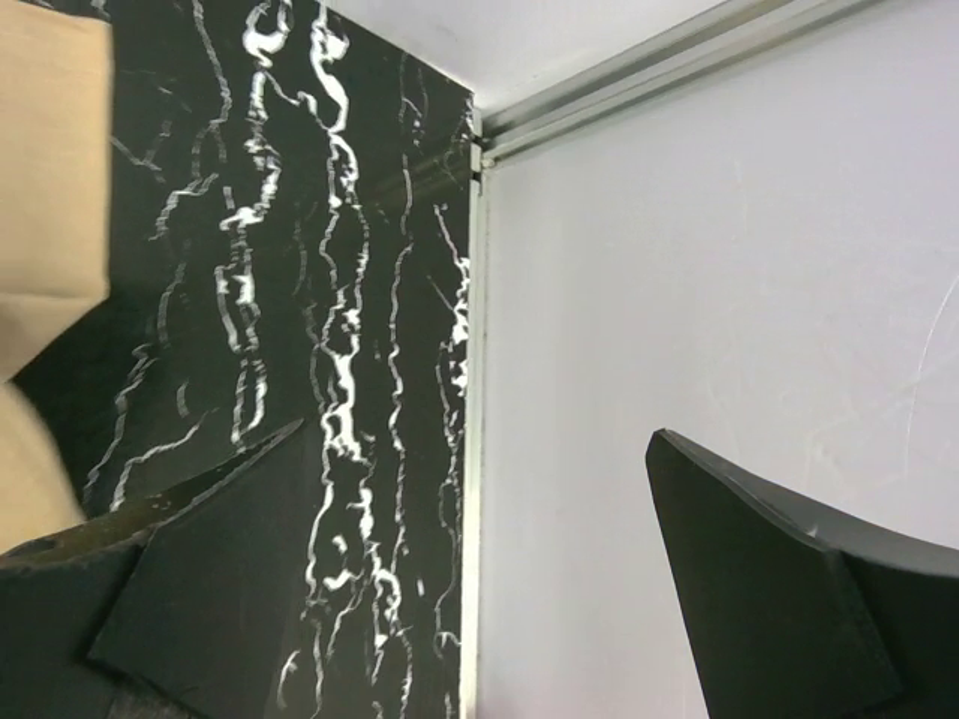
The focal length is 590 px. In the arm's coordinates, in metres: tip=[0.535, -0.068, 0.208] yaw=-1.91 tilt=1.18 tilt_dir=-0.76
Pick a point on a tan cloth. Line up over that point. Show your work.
Tan cloth: at (54, 56)
Spot straight below the gripper: (205, 445)
Error right in the image ≈ -0.074 m
Error up in the image ≈ 0.169 m
Image right, in the arm's axes = (cos(yaw), sin(yaw)) = (cos(-1.91), sin(-1.91)) = (-0.333, -0.943)
Image up, in the arm's axes = (-sin(yaw), cos(yaw)) = (0.943, -0.333)
Move = error right × image right + error up × image up = -0.074 × (-0.333, -0.943) + 0.169 × (0.943, -0.333) = (0.184, 0.014) m
Goal = tip + move = (0.535, -0.068) + (0.184, 0.014) = (0.719, -0.054) m
Length of the move = √(0.184² + 0.014²) = 0.185 m
Lined up before the move (within 0.02 m)? 0.185 ≥ 0.02, so no
